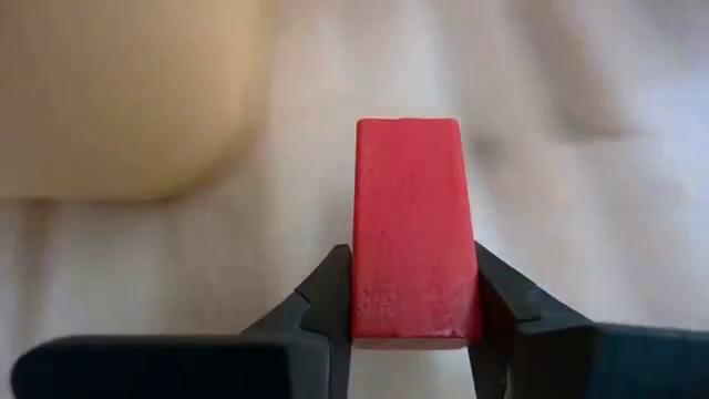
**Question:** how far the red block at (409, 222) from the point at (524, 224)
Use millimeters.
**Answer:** Best guess: 84 mm.

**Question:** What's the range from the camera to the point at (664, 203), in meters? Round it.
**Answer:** About 0.15 m from the camera.

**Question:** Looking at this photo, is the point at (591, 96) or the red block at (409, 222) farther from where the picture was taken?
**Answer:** The more distant is the point at (591, 96).

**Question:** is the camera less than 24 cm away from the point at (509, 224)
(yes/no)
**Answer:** Yes

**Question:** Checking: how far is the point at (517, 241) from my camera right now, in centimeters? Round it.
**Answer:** It's roughly 15 cm from the lens.

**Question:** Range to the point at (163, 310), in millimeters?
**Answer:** Roughly 137 mm from the viewpoint.

